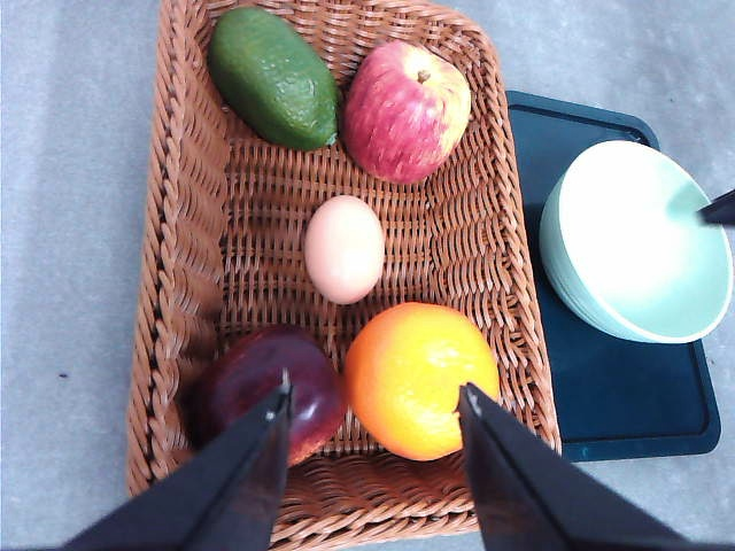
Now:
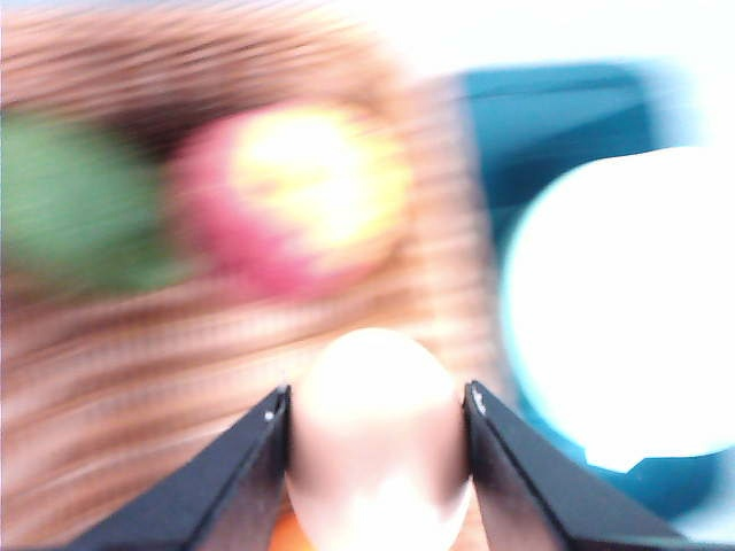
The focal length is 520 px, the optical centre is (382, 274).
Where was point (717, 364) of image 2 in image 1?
[699, 310]
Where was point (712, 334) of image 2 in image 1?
[696, 293]
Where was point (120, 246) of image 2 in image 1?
[324, 103]
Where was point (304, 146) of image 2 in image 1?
[445, 69]
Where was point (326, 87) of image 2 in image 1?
[450, 61]
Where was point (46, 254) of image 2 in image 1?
[288, 90]
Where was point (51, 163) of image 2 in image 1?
[303, 43]
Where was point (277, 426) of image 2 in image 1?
on the gripper
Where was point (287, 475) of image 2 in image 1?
on the gripper
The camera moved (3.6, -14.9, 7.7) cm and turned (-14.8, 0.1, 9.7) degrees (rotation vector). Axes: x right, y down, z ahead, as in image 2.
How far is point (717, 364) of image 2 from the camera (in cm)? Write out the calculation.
Same point in image 1: (699, 310)
Lens distortion: small
Corrected for the turn = (699, 310) rotated by (14.8, -0.1, -9.7) degrees = (697, 119)
Parallax in y = 119 − 364 = -245 px
Pixels from centre = 119 − 274 = -155 px
Depth = (focal length × move down − pixels from centre × move ahead) / parallax = (520 × (-14.9) − (-155) × 7.7) / (-245) = (-7748 − (-1193.5)) / (-245) = -6554.5 / (-245) = 26.8 cm
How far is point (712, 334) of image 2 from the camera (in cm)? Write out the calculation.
Same point in image 1: (696, 293)
Lens distortion: small
Corrected for the turn = (696, 293) rotated by (14.8, -0.1, -9.7) degrees = (694, 101)
Parallax in y = 101 − 334 = -233 px
Pixels from centre = 101 − 274 = -173 px
Depth = (focal length × move down − pixels from centre × move ahead) / parallax = (520 × (-14.9) − (-173) × 7.7) / (-233) = (-7748 − (-1332.1)) / (-233) = -6415.9 / (-233) = 27.5 cm
